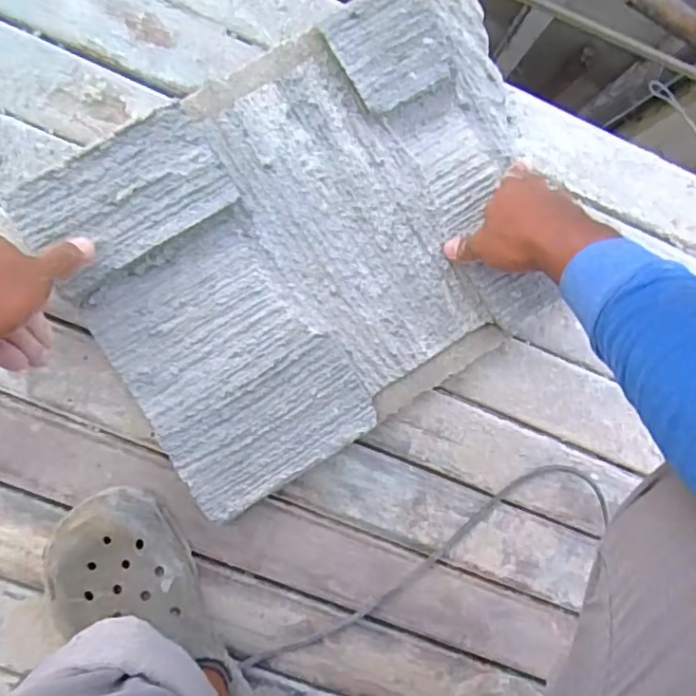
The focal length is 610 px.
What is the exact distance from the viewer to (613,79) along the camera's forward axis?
2.268m

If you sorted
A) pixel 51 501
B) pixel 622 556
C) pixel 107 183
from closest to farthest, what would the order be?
pixel 622 556, pixel 107 183, pixel 51 501

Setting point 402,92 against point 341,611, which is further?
point 341,611

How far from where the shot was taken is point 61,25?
0.586 meters

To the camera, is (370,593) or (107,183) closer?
(107,183)

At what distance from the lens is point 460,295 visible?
1.940ft

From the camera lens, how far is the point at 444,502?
24.75 inches

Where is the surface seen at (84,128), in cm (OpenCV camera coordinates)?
(-25.4, -21.2, 59.8)

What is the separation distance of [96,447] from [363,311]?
28.8 cm

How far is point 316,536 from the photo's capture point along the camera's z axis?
62.3 centimetres

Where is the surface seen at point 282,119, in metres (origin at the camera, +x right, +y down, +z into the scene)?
(-0.061, -0.215, 0.574)

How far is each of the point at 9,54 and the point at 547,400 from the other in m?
0.626

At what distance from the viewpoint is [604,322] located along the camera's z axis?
1.243ft

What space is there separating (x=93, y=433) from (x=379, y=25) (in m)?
0.469

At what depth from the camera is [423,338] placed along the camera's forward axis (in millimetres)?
590

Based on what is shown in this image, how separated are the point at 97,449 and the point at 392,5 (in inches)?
19.79

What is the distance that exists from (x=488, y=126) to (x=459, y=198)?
0.252 feet

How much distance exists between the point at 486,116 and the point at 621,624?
455 millimetres

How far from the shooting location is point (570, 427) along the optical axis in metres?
0.638

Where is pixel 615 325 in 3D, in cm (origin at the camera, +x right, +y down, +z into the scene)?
(16.5, -1.4, 37.0)

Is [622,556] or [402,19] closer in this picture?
[622,556]

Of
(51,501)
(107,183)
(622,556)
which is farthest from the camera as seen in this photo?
(51,501)

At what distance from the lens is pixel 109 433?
1.968 feet
